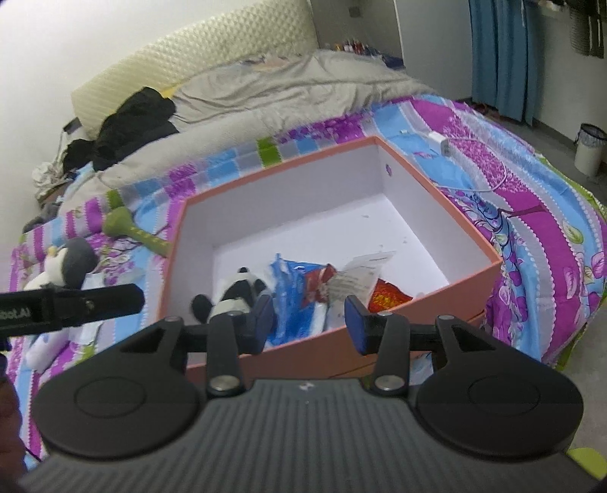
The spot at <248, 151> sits 0.69 metres from the camera.
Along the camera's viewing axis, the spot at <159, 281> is 0.47 metres out.
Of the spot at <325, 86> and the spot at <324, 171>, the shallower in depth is the spot at <324, 171>.
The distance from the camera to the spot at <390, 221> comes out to 0.44 metres.
